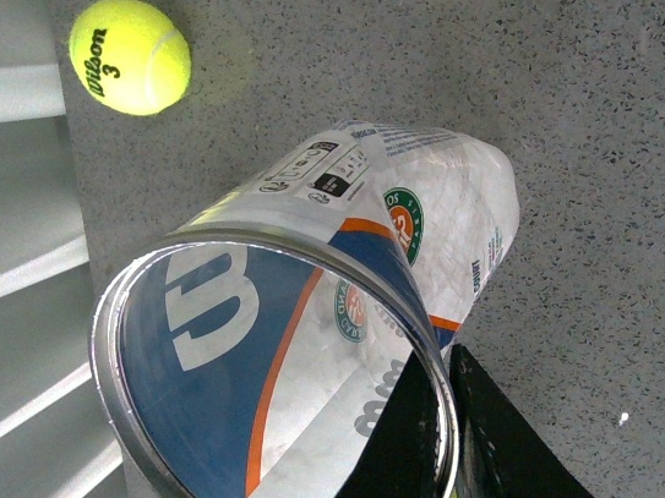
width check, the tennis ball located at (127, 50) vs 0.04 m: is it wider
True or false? true
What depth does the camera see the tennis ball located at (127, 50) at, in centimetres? approximately 29.1 cm
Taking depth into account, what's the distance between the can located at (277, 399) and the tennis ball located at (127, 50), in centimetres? approximately 26.7 cm
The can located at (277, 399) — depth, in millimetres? approximately 124 mm
